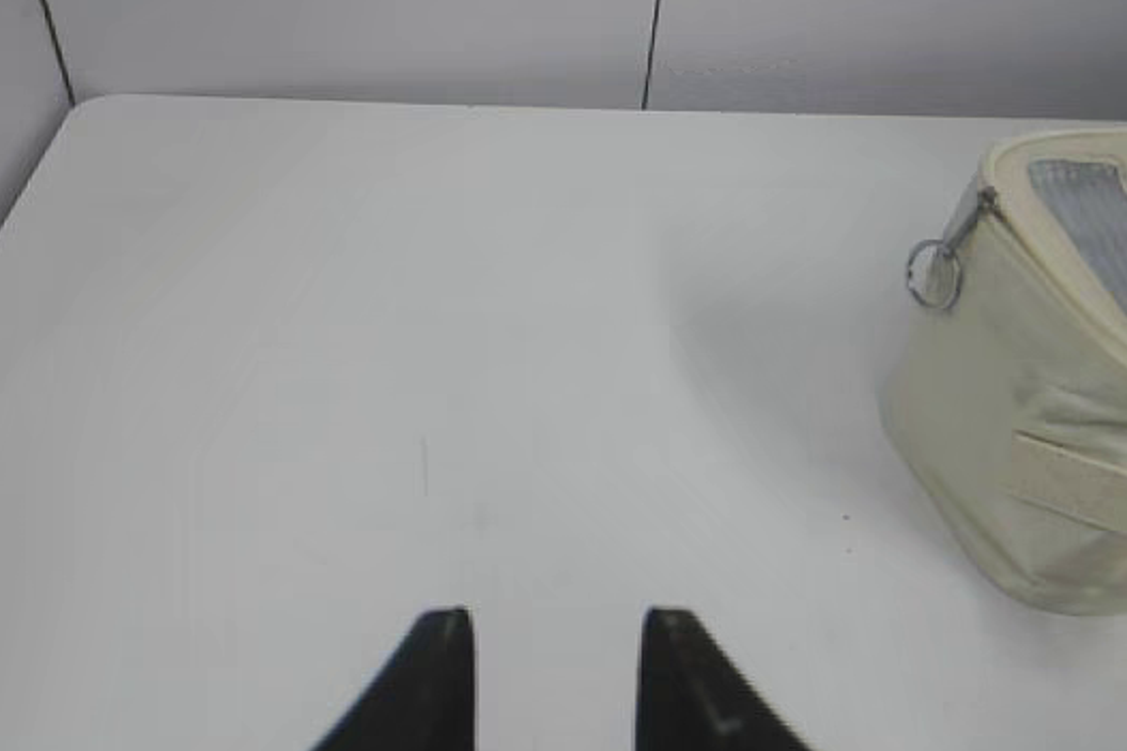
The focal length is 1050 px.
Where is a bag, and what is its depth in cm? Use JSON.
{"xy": [1053, 386], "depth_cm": 37.8}
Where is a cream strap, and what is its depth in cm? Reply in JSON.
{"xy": [1100, 493], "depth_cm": 38.5}
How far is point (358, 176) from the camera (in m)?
0.648
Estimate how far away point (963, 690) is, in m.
0.418
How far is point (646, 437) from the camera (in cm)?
50.6
